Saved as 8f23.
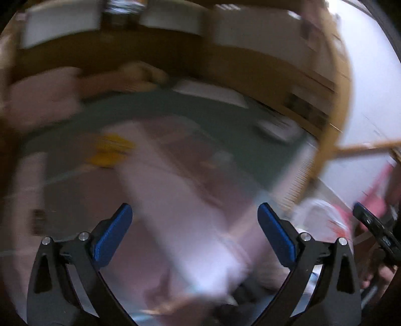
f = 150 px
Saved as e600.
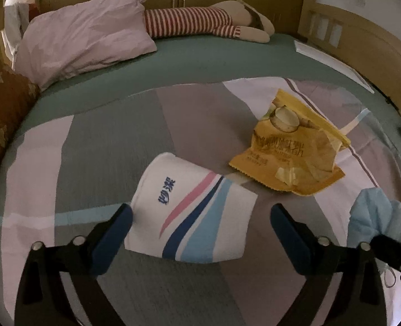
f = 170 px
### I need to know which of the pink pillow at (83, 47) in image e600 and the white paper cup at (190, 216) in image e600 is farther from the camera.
the pink pillow

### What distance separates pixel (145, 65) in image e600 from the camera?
350 mm

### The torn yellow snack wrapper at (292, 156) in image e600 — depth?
154 mm

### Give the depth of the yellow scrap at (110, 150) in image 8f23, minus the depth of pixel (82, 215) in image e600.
282 mm

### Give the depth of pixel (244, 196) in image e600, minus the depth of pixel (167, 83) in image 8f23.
-1078 mm

